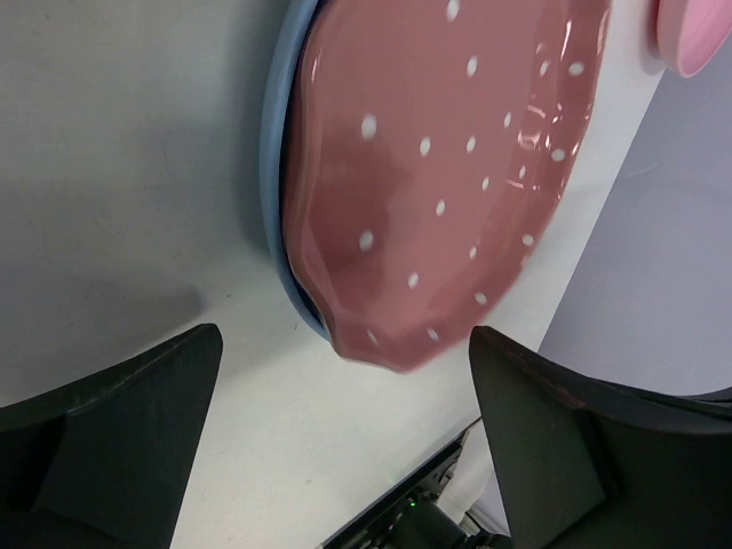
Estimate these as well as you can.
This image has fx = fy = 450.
Question: In the frame, is the blue plate at pixel (299, 17) to the right or to the left of the dark pink plate at pixel (440, 111)?
Answer: Left.

Question: The dark pink plate at pixel (440, 111) stays put; to reach it, must the blue plate at pixel (299, 17) move farther from the camera or closer to it?
Answer: Farther.

